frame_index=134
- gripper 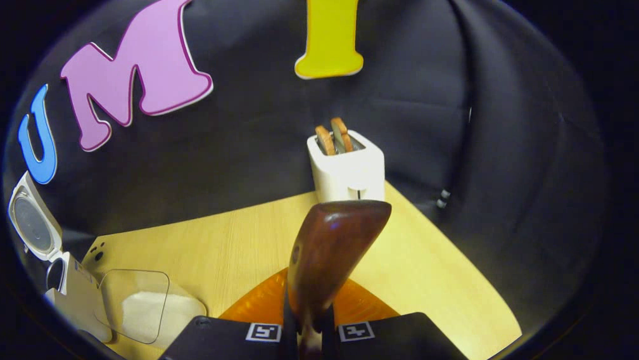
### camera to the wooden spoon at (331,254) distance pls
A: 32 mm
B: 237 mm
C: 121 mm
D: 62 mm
D

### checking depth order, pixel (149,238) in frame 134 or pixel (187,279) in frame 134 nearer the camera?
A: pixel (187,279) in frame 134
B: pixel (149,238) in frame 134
A

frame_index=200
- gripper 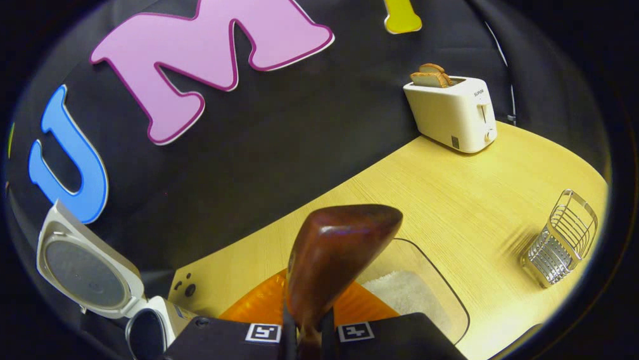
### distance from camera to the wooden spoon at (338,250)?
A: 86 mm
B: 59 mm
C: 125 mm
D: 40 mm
B

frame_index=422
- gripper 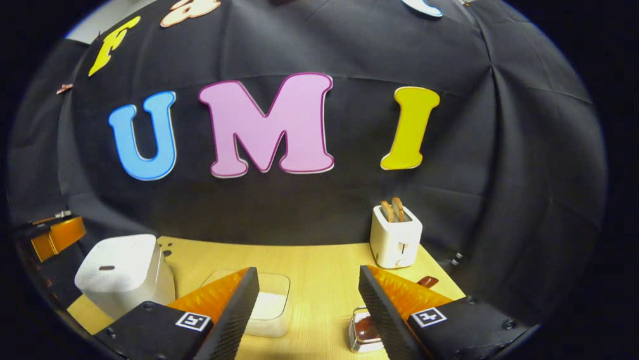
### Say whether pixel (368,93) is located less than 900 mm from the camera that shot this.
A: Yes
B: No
A

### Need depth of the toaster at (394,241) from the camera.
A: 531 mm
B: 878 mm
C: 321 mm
A

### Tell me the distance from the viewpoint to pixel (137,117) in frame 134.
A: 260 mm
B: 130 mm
A

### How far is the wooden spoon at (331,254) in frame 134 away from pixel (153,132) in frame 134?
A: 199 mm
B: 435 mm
B

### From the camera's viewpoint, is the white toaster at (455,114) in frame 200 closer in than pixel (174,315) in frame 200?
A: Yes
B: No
B

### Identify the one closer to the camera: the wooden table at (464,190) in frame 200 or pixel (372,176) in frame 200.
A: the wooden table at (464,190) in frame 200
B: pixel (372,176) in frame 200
A

